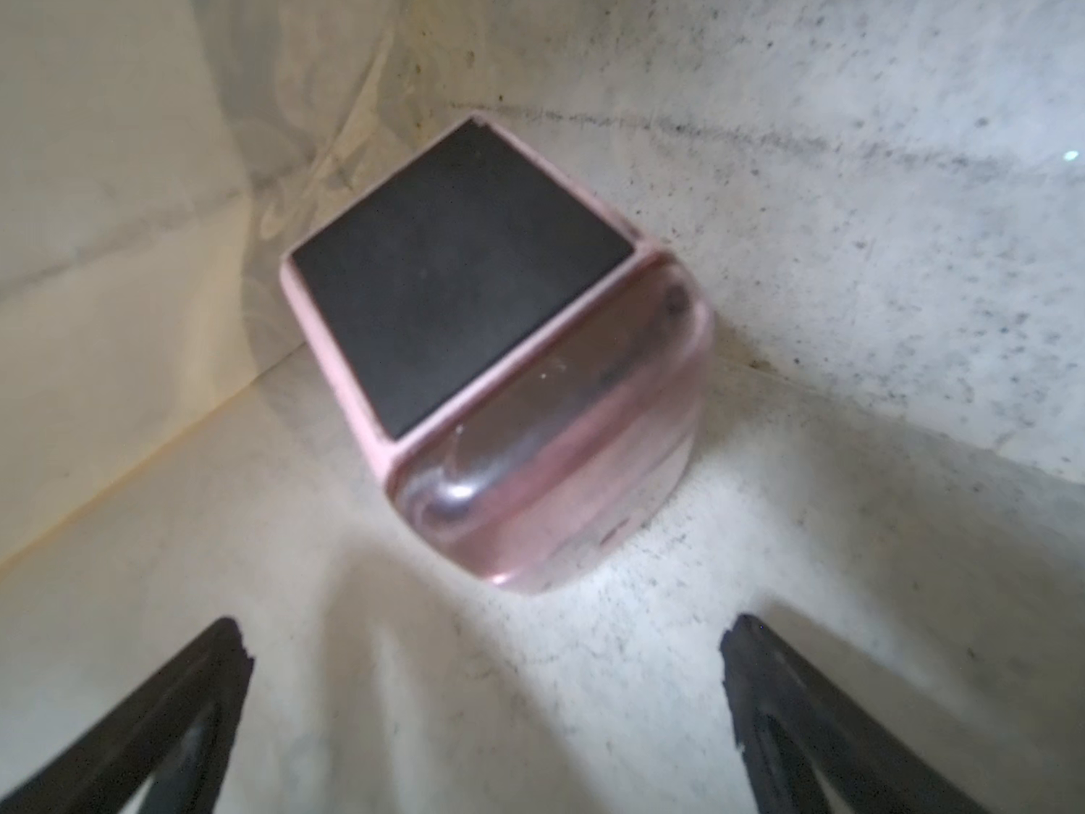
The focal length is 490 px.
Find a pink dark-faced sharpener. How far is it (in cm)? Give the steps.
Location: (507, 326)
Opposite edges: (369, 464), (656, 244)
Size in pixels = √((656 - 369)² + (464 - 244)²) = 362 px
Actual size ≈ 5.5 cm
Distance = focal length · actual size / size in pixels = 490 · 5.5 / 362 = 7.4 cm
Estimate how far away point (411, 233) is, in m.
0.089
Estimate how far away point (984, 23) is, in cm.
9.8
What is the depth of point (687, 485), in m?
0.133
